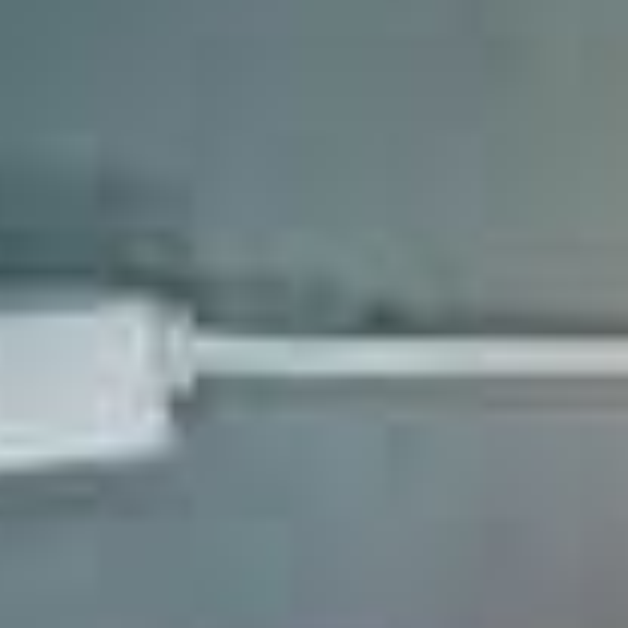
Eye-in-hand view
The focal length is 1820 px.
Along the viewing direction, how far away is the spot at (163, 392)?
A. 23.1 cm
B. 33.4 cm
B
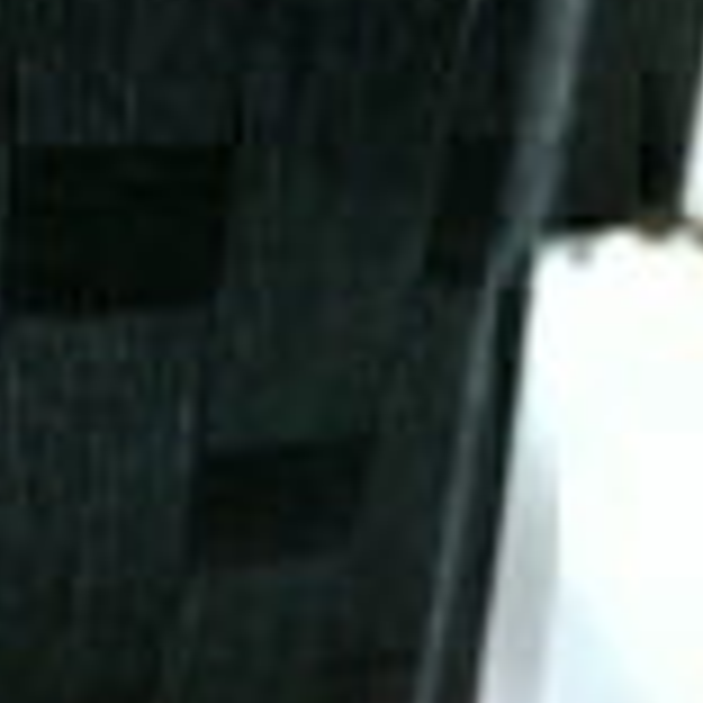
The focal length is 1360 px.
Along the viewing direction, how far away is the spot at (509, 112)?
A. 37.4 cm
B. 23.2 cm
B
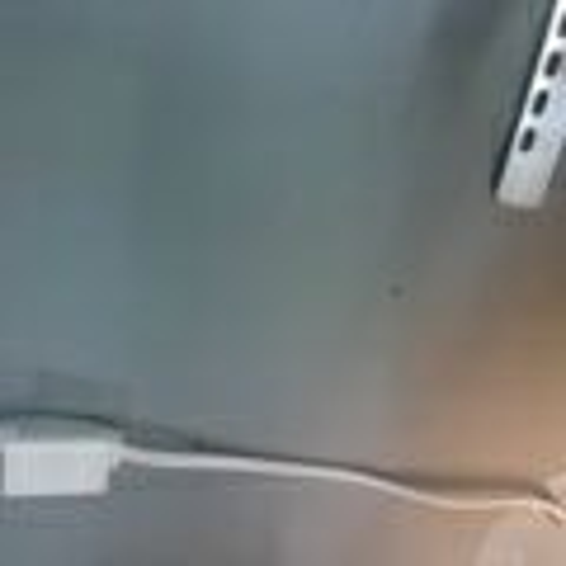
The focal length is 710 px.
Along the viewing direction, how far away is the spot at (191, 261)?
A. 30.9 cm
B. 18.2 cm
A
